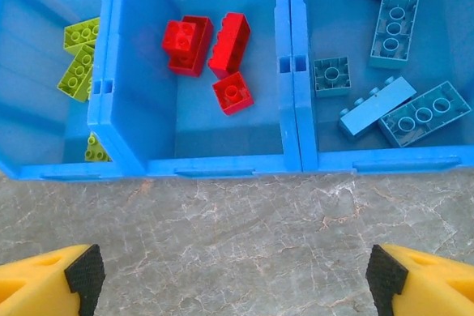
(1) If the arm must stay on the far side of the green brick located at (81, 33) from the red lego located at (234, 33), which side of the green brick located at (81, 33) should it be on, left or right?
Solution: Left.
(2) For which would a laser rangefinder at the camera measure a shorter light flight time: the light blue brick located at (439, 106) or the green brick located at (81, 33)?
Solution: The light blue brick.
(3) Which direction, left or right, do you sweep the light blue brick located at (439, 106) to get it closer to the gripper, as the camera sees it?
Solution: Left.
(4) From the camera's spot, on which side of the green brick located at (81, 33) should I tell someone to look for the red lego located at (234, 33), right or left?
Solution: Right.
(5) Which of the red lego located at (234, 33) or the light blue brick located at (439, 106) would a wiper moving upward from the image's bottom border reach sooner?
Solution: The light blue brick.
